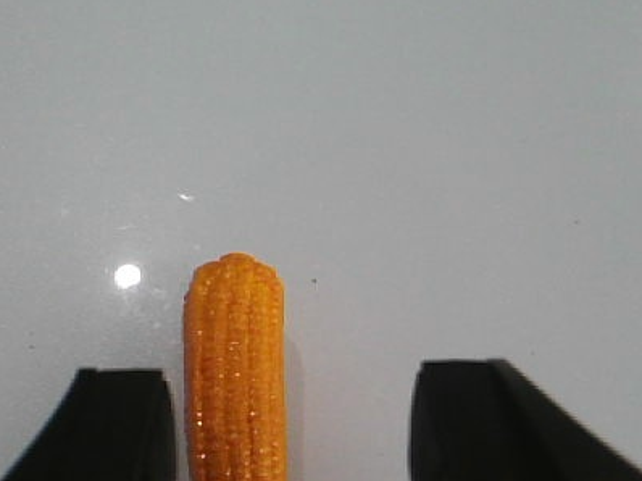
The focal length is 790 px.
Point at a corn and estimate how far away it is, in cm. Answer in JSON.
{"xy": [236, 297], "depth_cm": 34.8}
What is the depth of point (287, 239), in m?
0.417
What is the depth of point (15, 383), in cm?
37.1
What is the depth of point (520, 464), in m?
0.088
